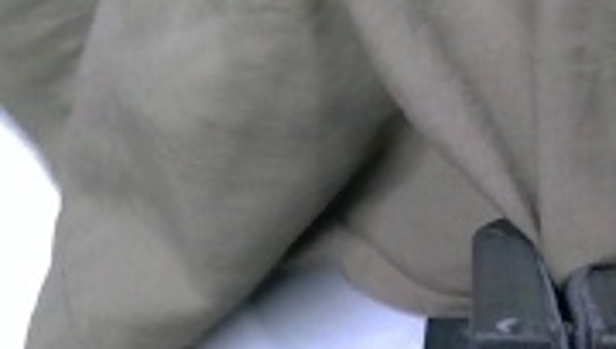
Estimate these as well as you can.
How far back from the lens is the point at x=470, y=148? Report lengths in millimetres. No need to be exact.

approximately 119 millimeters

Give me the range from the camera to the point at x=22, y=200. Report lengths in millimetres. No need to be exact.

approximately 258 millimeters

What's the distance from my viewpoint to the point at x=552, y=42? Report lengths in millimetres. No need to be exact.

approximately 106 millimeters

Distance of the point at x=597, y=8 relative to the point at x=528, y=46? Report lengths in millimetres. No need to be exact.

approximately 13 millimeters

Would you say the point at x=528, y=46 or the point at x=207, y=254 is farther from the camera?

the point at x=207, y=254

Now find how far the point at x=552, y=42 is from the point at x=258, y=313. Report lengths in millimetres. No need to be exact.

approximately 123 millimeters

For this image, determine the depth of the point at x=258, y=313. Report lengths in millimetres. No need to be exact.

approximately 204 millimeters

